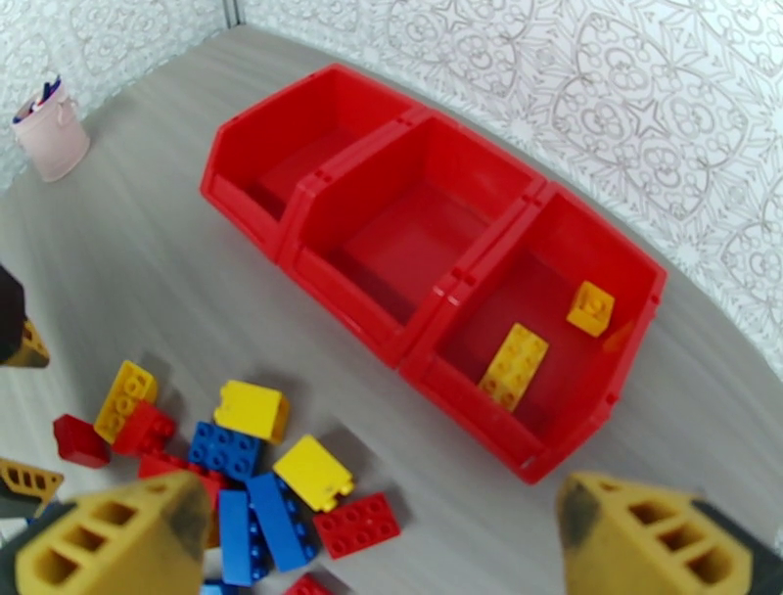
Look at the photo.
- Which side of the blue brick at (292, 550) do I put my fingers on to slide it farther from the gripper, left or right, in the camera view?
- Right
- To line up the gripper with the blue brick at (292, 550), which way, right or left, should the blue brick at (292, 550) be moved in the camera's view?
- Right
